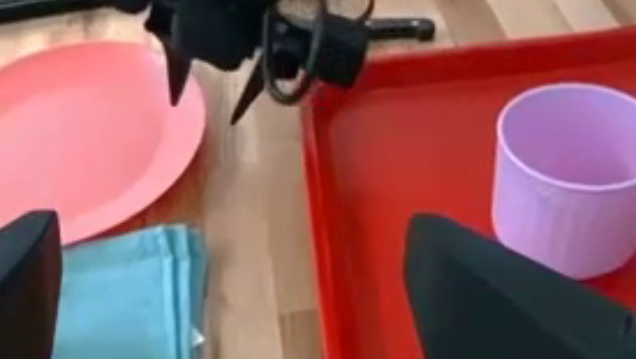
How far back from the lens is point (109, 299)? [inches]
Depth: 19.6 inches.
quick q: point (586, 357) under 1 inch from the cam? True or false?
false
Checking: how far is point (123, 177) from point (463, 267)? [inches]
Close to 20.6 inches.
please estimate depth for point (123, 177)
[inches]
It's 23.1 inches away.
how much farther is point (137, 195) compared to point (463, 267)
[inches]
18.4 inches more distance.
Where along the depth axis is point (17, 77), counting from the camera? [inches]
The camera is 26.3 inches from point (17, 77).
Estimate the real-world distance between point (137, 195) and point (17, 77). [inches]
They're about 8.3 inches apart.
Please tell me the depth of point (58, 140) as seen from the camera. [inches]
The depth is 24.5 inches.
